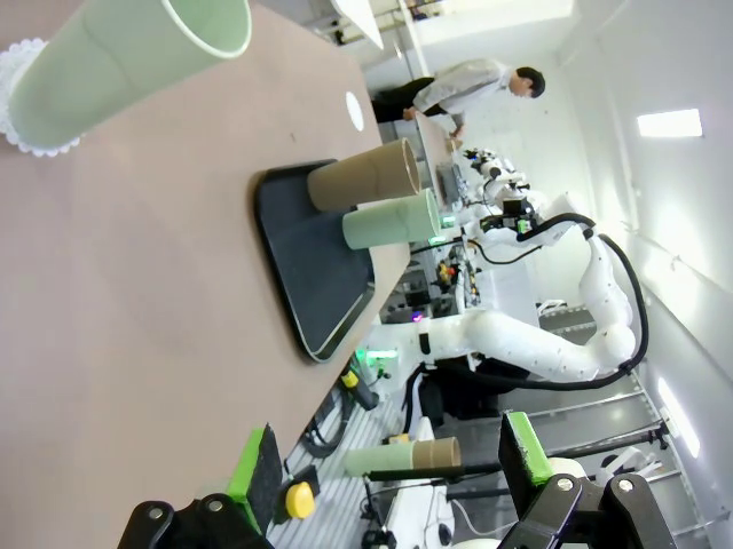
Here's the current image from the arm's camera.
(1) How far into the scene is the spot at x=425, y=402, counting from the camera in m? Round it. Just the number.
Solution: 2.53
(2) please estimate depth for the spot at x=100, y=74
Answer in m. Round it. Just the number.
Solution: 0.17
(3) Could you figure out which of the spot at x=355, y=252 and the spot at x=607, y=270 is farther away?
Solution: spot at x=607, y=270
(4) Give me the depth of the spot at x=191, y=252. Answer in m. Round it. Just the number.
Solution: 0.36
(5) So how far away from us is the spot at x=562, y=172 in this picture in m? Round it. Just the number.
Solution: 4.73
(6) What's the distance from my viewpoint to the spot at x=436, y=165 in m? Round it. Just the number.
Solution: 2.43
